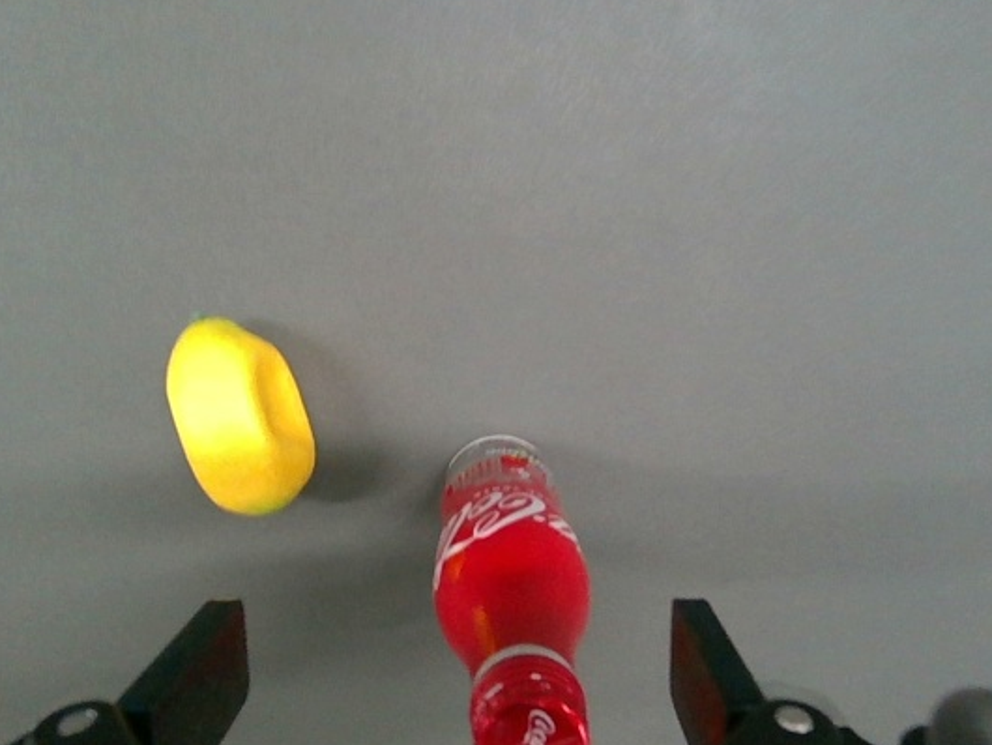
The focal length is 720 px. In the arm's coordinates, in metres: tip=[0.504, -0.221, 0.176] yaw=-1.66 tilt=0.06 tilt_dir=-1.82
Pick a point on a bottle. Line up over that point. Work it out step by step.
Bottle: pixel (511, 590)
Where the gripper would land: (452, 430)
Offset right in the image ≈ 0.016 m
Offset up in the image ≈ -0.015 m
Image right, in the arm's axes = (cos(yaw), sin(yaw)) = (cos(-1.66), sin(-1.66)) = (-0.089, -0.996)
Image up, in the arm's axes = (-sin(yaw), cos(yaw)) = (0.996, -0.089)
Move = offset right · image right + offset up · image up = 0.016 · (-0.089, -0.996) + (-0.015) · (0.996, -0.089) = (-0.016, -0.015) m
Target = tip + move = (0.504, -0.221) + (-0.016, -0.015) = (0.488, -0.236) m
Length of the move = √((-0.016)² + (-0.015)²) = 0.022 m
Lined up before the move (within 0.02 m)? 0.022 ≥ 0.02, so no
